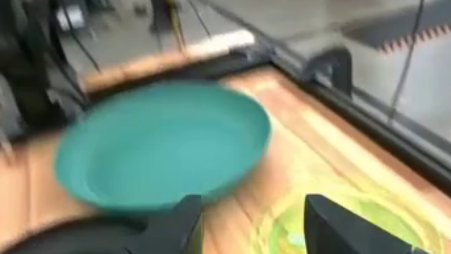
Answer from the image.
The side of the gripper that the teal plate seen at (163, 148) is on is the left.
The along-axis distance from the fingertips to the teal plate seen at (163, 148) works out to 0.399 metres.
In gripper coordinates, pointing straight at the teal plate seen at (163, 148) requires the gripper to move down.
